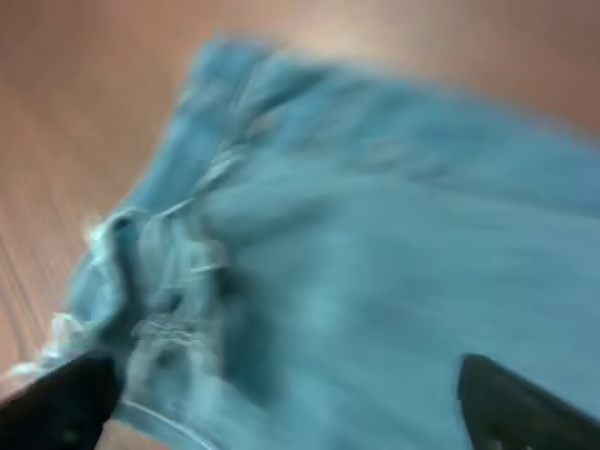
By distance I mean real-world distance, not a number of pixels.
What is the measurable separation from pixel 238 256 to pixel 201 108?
8.8cm

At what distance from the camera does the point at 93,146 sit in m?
0.310

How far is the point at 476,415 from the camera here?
0.288ft

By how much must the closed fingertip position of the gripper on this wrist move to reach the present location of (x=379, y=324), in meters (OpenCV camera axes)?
(0.041, 0.013, 0.099)

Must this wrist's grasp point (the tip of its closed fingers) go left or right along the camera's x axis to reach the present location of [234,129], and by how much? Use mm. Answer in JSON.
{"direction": "left", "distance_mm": 34}

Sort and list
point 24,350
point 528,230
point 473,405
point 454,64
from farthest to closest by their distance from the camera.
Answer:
point 24,350 → point 454,64 → point 528,230 → point 473,405

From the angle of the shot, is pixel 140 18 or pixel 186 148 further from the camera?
pixel 140 18

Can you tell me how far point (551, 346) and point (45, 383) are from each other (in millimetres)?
199

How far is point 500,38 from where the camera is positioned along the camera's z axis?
214 mm

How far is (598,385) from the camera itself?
0.178 m

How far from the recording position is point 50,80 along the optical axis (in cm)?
34.1

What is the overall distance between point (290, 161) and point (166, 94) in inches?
5.25

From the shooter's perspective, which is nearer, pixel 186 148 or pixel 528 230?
pixel 528 230

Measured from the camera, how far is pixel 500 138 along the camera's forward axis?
206 millimetres

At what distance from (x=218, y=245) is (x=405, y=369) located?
10.9 centimetres

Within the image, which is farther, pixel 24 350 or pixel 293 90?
pixel 24 350

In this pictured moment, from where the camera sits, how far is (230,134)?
0.226 metres

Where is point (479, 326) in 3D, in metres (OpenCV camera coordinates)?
(0.084, 0.048, 0.192)

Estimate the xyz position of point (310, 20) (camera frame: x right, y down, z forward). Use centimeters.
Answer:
(0.7, -13.0, 25.7)

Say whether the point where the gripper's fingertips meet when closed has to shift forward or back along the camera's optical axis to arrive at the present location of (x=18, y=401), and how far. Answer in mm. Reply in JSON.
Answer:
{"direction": "back", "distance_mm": 31}

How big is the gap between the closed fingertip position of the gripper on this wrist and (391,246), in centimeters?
11.7

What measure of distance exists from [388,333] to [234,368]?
0.259 ft

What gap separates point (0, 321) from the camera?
321mm

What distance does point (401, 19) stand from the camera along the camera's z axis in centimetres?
23.5

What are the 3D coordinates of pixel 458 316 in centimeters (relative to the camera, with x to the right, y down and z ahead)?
(7.4, 4.3, 19.3)

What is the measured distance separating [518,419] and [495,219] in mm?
143

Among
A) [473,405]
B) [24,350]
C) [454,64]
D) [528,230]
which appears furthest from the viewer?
[24,350]
